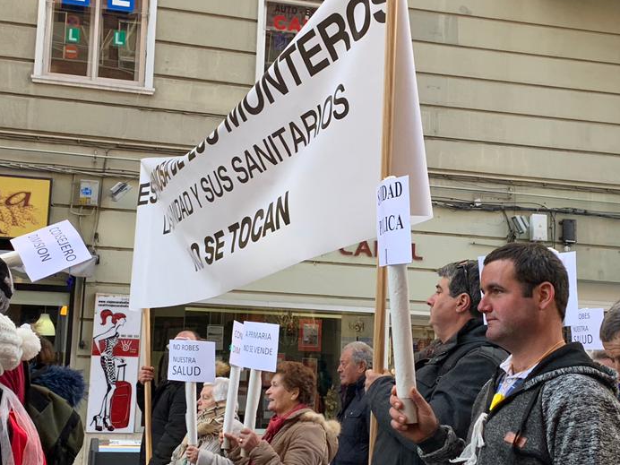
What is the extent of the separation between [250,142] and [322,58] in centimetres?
78

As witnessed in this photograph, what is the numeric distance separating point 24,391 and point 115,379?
8982 mm

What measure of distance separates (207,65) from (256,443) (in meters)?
8.84

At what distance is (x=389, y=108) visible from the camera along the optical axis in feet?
14.6

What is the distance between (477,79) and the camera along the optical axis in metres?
15.1

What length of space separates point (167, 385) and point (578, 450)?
5.97 m

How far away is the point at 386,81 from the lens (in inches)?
176

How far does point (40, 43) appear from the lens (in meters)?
13.7

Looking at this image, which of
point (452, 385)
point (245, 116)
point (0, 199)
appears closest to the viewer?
point (452, 385)

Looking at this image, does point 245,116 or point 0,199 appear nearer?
point 245,116

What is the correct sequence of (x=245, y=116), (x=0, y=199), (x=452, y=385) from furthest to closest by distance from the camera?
(x=0, y=199) → (x=245, y=116) → (x=452, y=385)

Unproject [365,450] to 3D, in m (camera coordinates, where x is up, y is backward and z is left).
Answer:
(-1.38, -6.99, -0.36)

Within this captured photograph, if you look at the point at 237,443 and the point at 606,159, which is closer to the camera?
the point at 237,443

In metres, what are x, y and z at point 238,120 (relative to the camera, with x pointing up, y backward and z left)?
(0.58, -5.75, 0.37)

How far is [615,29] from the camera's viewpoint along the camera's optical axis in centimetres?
1581

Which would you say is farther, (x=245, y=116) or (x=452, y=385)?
(x=245, y=116)

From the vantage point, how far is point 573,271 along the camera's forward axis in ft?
23.2

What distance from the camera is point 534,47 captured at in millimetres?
15412

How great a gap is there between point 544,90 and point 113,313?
21.9 ft

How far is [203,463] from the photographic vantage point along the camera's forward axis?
6632 mm

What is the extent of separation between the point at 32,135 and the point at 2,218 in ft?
3.51

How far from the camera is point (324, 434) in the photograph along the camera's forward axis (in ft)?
21.7

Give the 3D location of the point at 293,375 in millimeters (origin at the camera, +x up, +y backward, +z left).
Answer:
(-877, -6755, 99)
